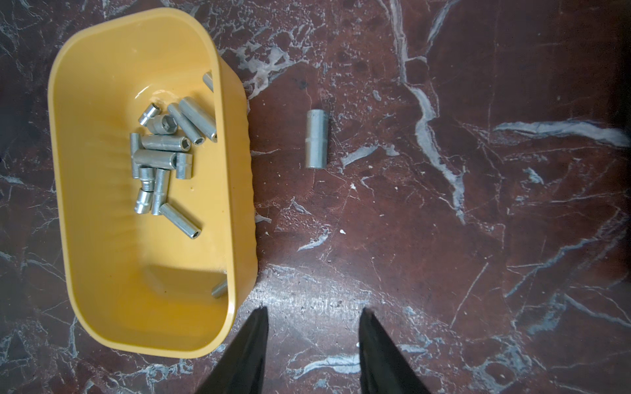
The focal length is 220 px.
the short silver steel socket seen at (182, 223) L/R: left
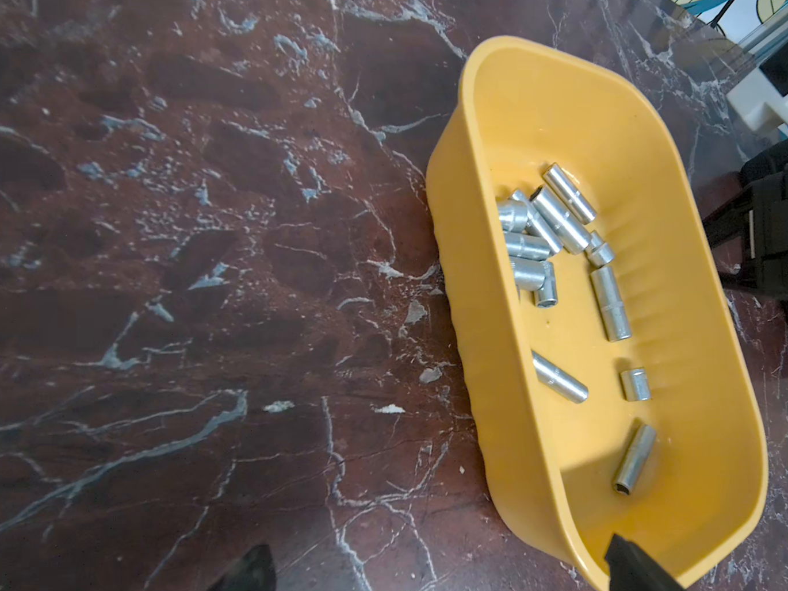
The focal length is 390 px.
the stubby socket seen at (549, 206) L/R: right
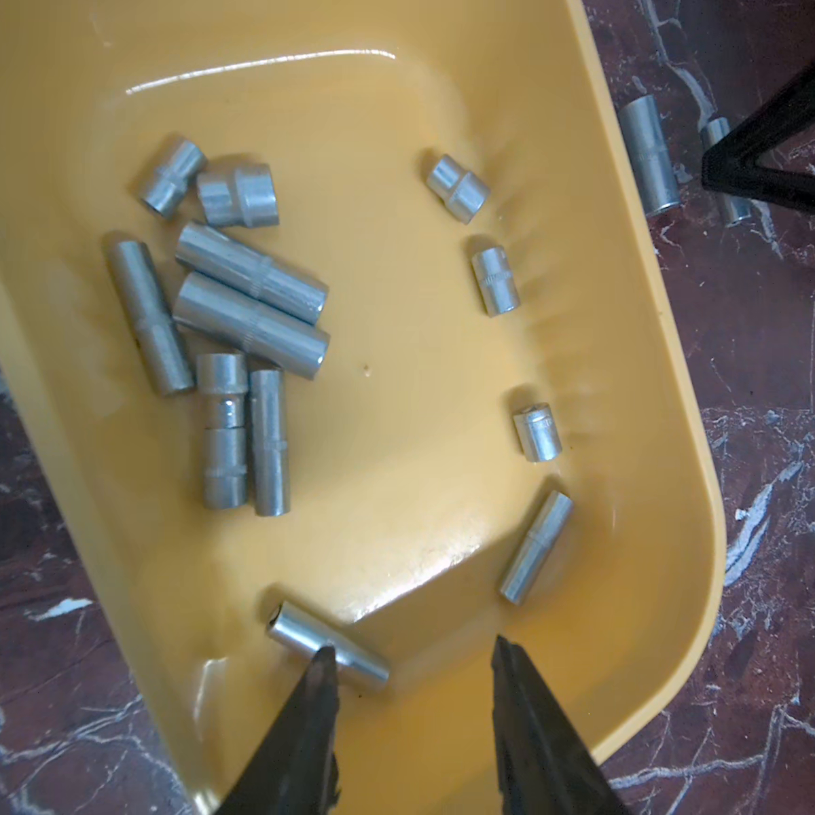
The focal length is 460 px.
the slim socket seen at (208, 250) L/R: left
